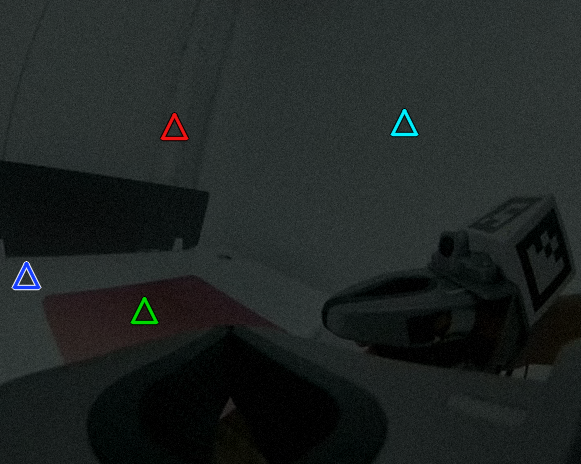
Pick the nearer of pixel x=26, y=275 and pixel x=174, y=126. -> Pixel x=26, y=275 is the nearer one.
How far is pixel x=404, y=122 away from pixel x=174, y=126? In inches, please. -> About 32.6 inches, straight-line.
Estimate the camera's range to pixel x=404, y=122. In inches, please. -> Approximately 33.6 inches.
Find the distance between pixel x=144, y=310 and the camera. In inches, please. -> About 18.0 inches.
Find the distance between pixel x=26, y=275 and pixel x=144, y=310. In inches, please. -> Close to 11.7 inches.
